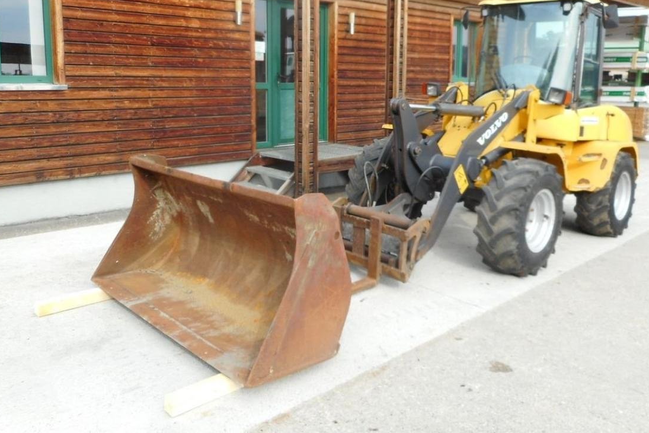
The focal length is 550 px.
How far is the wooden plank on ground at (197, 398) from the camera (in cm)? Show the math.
Edges: (163, 409), (232, 380)
Real size ~ 34.5 cm
Size in pixels = sqrt((232 - 163)**2 + (409 - 380)**2) = 75 px
Distance from the camera = focal length * real size / size in pixels = 550 * 34.5 / 75 = 253.0 cm
